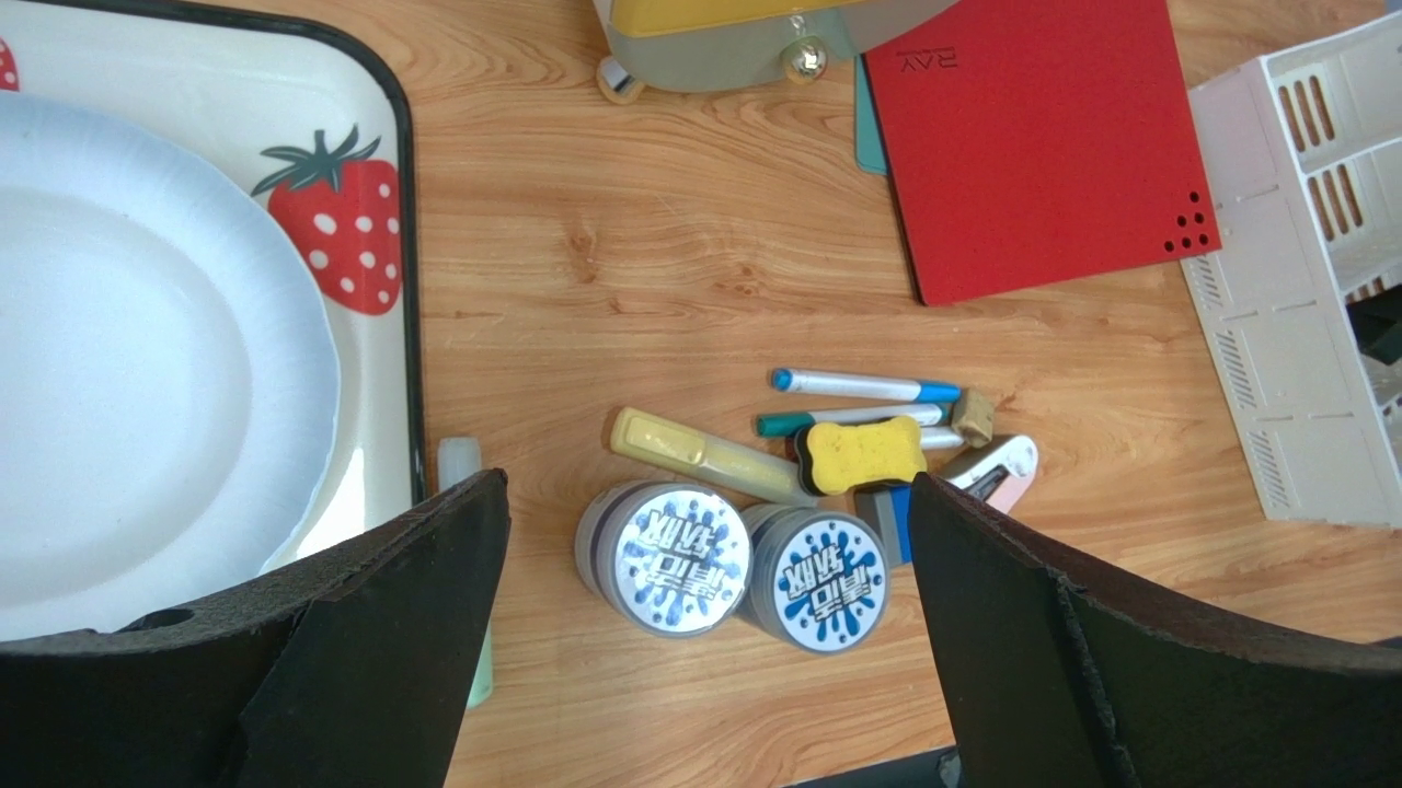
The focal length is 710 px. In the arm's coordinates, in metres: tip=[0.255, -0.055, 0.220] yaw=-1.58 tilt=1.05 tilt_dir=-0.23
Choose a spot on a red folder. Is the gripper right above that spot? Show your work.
Red folder: pixel (1030, 91)
Going straight down, the gripper lands at: (548, 493)
Error right in the picture ≈ 0.290 m
Error up in the picture ≈ 0.262 m
Picture right, in the arm's axes = (cos(yaw), sin(yaw)) = (cos(-1.58), sin(-1.58)) = (-0.009, -1.000)
Picture up, in the arm's axes = (-sin(yaw), cos(yaw)) = (1.000, -0.009)
Move = error right · picture right + error up · picture up = 0.290 · (-0.009, -1.000) + 0.262 · (1.000, -0.009) = (0.259, -0.292) m
Target = tip + move = (0.255, -0.055) + (0.259, -0.292) = (0.514, -0.347) m
Distance to move = √(0.259² + (-0.292)²) = 0.390 m
Lined up (within 0.02 m)? 0.390 ≥ 0.02, so no
